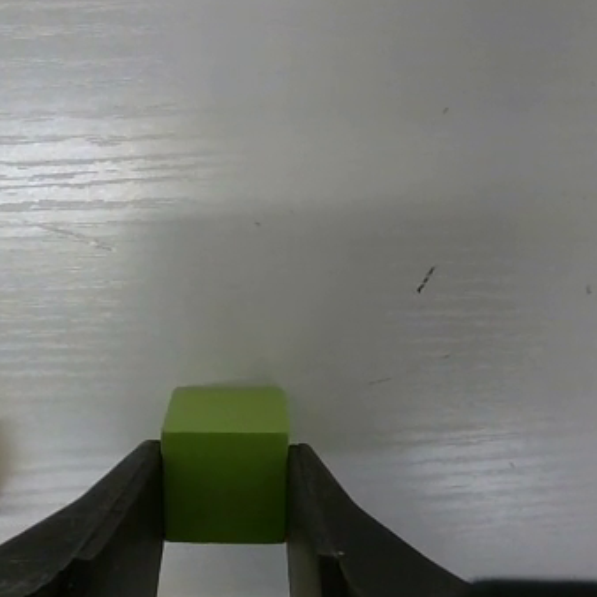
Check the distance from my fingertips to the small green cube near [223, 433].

around 16mm

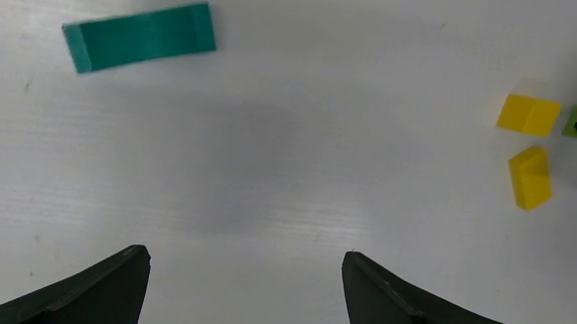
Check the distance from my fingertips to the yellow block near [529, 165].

around 281mm

